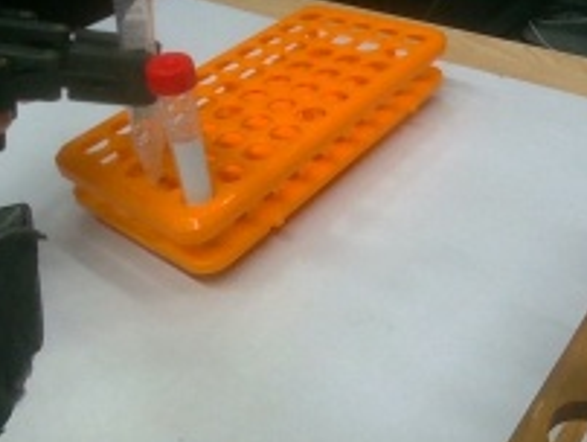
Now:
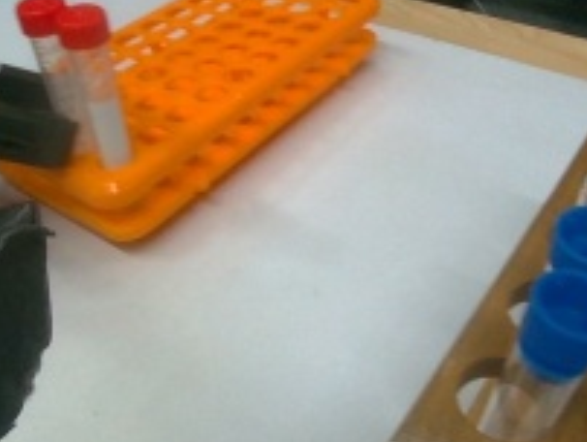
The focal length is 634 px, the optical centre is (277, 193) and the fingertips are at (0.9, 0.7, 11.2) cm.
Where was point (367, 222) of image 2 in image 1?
[440, 259]
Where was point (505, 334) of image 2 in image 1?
out of view
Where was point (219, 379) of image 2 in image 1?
[298, 411]
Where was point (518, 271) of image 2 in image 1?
out of view
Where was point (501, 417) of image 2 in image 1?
out of view
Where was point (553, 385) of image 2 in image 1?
out of view
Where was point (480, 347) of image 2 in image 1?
[569, 390]
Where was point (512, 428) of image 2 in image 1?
out of view
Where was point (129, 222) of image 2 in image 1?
[209, 256]
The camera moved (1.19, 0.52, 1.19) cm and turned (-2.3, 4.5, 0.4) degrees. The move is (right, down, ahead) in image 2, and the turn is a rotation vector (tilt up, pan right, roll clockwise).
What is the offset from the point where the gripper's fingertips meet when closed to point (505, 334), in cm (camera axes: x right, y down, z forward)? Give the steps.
Same point in image 1: out of view, so can't triangulate
Estimated depth: about 16.0 cm
Right of the camera = (x - centre x) * depth / focal length = (505 - 277) * 16.0 / 634 = 5.8 cm
Down from the camera = (y - centre y) * depth / focal length = (334 - 193) * 16.0 / 634 = 3.6 cm
Offset = (right, down, depth) - fingertips = (5.8, 3.6, 16.0) - (0.9, 0.7, 11.2) = (4.9, 2.9, 4.8) cm
Between the fingers? no
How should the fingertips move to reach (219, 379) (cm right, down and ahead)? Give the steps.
Same point in image 1: (298, 411)
Lens distortion: small
Corrected for the turn = (298, 411) rotated by (2.3, -4.5, -0.4) degrees = (250, 383)
Disparity in x = 250 - 219 = 31 px
Pixels from centre = 250 - 277 = -27 px
Depth = (focal length * move right - pixels from centre * move ahead) / disparity = (634 * 1.19 - (-27) * 1.19) / 31 = (754.46 - (-32.13)) / 31 = 786.59 / 31 = 25.4 cm
Right of the camera = (x - centre x) * depth / focal length = (219 - 277) * 25.4 / 634 = -2.3 cm
Down from the camera = (y - centre y) * depth / focal length = (379 - 193) * 25.4 / 634 = 7.5 cm
Offset = (right, down, depth) - fingertips = (-2.3, 7.5, 25.4) - (0.9, 0.7, 11.2) = (-3.2, 6.8, 14.2) cm
Between the fingers? no
